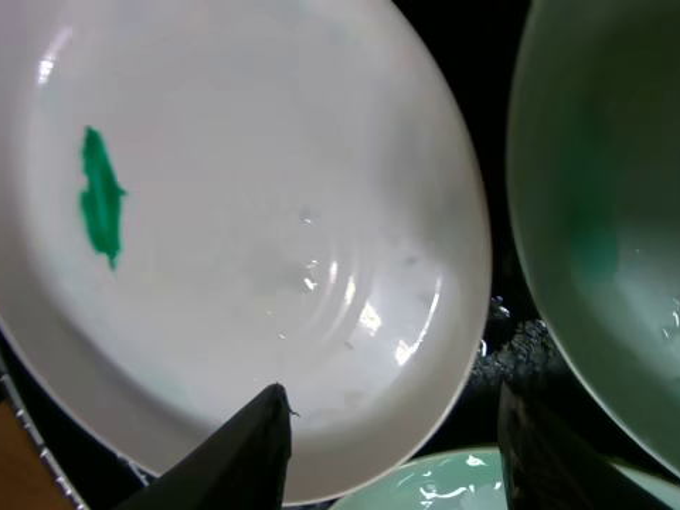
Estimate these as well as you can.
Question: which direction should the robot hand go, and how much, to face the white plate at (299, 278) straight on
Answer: That's 0.028 meters left and 0.003 meters up.

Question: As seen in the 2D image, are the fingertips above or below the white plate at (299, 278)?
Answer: In the 2D image, the fingertips are below the white plate at (299, 278).

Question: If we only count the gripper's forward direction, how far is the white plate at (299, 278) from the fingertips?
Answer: Around 0.059 meters forward.

